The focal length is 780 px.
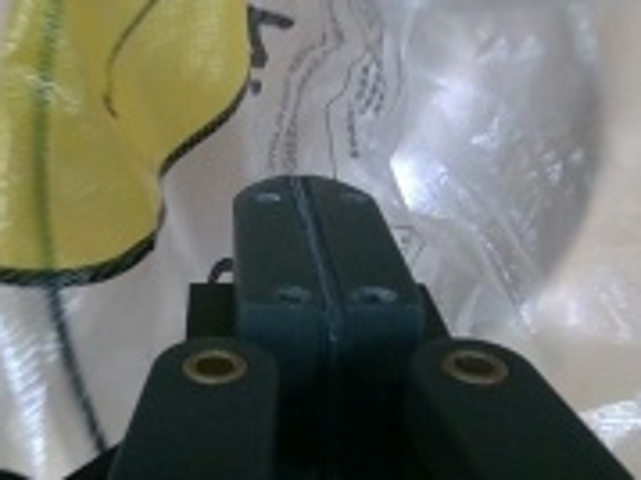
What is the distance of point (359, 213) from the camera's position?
0.364ft

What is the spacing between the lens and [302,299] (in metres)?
0.084

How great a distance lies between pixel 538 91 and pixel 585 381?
3.86 inches

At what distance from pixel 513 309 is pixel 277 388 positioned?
204 mm

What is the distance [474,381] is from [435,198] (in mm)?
182

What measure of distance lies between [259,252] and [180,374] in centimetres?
2.4

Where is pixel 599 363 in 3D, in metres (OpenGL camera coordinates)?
(0.092, -0.041, -0.274)

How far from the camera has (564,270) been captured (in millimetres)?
267

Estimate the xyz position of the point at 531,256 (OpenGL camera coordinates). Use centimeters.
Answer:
(6.8, -0.5, -26.4)

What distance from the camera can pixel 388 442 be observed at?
86mm

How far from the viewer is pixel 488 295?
0.857 ft

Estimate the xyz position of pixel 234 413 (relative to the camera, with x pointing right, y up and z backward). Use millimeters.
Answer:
(-8, -15, -68)

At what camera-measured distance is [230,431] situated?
6.5 cm

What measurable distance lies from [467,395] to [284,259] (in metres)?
0.029

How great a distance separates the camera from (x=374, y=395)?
8.4 centimetres

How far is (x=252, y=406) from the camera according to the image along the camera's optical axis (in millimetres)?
69

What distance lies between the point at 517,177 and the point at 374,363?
0.188 meters

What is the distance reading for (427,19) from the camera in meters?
0.248
